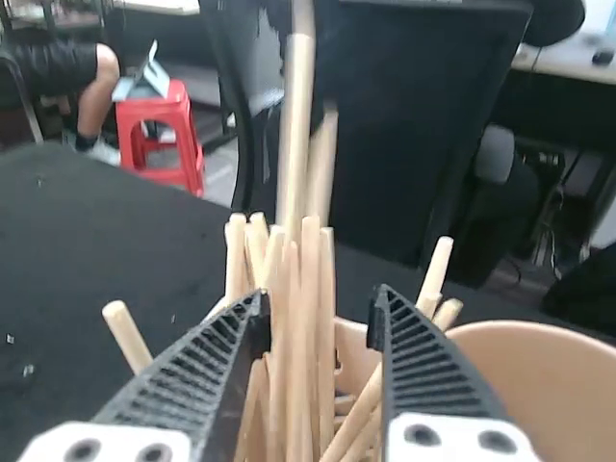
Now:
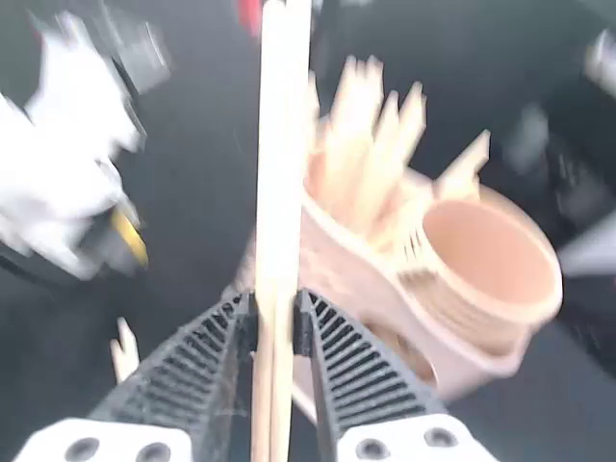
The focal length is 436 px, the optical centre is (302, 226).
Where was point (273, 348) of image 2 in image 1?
moved
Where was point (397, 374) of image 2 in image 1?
on the gripper
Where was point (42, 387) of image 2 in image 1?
out of view
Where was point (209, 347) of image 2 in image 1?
on the gripper
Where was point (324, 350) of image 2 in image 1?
on the gripper
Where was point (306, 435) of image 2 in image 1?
out of view
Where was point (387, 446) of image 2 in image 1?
on the gripper
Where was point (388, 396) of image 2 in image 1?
on the gripper
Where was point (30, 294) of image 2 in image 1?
out of view
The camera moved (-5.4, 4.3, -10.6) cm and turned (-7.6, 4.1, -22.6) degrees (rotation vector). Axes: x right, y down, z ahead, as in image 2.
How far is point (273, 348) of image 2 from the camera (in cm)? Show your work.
Match in image 1: it moved, so can't triangulate
Depth by eye ≈ 12.9 cm
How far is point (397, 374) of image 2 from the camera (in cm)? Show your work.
Match in image 1: it moves with the camera, so can't triangulate
Depth by eye ≈ 9.3 cm
